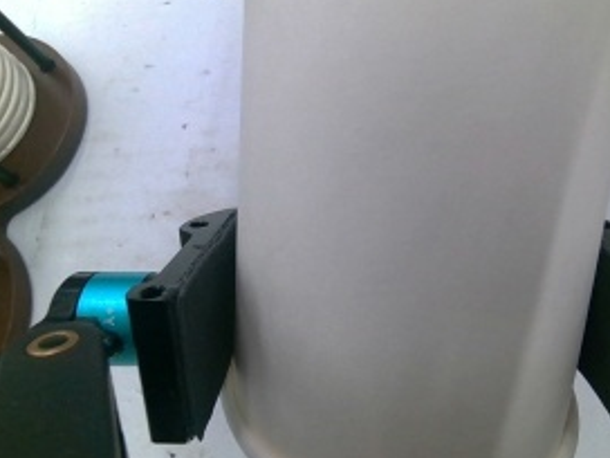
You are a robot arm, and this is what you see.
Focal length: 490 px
Measured from the camera, the spot at (200, 70) sits behind the cup at (416, 214) by 19.1 centimetres.
Measured from the camera, the spot at (187, 117) sits behind the spot at (530, 86) by 18.7 centimetres.
Measured from the camera, the spot at (205, 452) sits behind the spot at (409, 257) by 12.4 centimetres.
